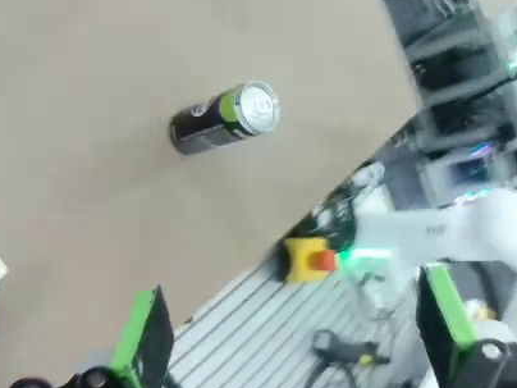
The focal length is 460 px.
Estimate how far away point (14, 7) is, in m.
0.426
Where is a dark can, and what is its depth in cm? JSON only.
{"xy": [242, 112], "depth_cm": 46.6}
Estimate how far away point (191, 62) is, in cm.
59.0
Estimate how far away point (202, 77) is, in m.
0.600
